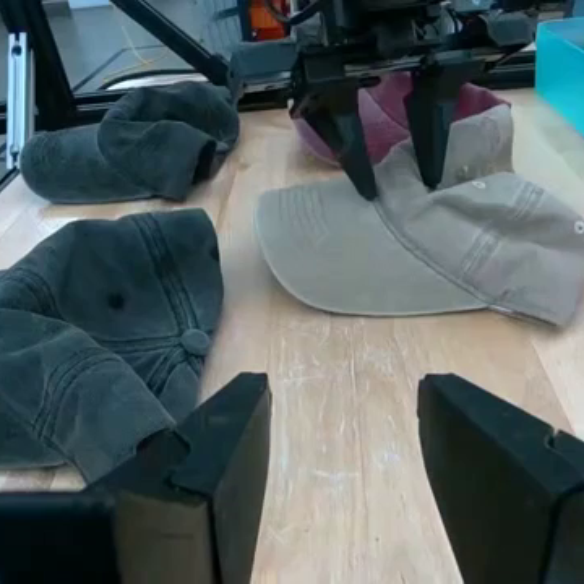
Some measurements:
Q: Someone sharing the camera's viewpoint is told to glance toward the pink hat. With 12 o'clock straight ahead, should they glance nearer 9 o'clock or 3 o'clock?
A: 3 o'clock
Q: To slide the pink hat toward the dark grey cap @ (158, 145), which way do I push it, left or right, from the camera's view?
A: left
